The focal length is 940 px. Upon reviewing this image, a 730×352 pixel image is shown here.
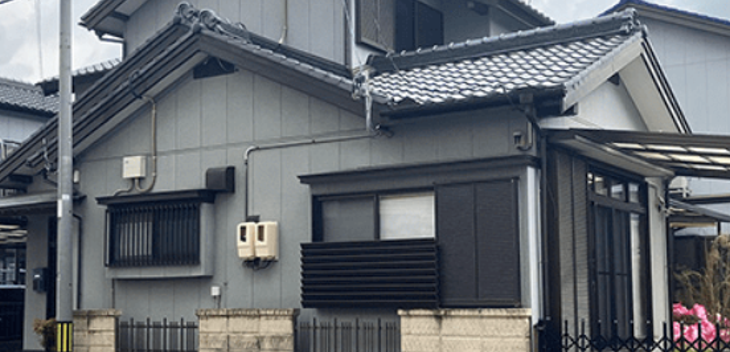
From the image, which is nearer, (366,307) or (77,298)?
(366,307)

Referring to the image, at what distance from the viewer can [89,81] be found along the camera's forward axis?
64.6ft

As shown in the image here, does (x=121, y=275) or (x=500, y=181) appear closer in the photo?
(x=500, y=181)

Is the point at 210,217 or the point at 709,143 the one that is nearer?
the point at 709,143

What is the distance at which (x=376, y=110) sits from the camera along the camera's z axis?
1116 centimetres

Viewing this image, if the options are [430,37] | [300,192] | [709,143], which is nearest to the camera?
[709,143]

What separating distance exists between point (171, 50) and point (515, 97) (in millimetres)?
5252

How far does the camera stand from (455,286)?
35.7 feet

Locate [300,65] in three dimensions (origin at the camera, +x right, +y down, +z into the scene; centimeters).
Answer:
(-81, -140, 1198)

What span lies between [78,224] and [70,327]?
2.11 m

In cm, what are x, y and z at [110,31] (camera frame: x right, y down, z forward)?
(-488, -277, 1833)

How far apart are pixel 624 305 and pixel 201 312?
6008mm

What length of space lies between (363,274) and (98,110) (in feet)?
16.7

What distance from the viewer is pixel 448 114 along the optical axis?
11.2 meters

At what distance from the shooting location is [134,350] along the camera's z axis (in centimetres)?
1320

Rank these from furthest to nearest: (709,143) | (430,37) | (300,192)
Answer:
(430,37) > (300,192) > (709,143)

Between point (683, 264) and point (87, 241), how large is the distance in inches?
454

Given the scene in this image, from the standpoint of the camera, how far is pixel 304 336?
11.8 m

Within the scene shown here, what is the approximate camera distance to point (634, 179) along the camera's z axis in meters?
14.0

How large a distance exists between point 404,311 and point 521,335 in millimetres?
1453

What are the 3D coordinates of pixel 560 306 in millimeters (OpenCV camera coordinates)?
(2253, 1504, 10698)

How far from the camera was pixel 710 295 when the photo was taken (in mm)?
16031

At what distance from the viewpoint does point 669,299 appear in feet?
49.0
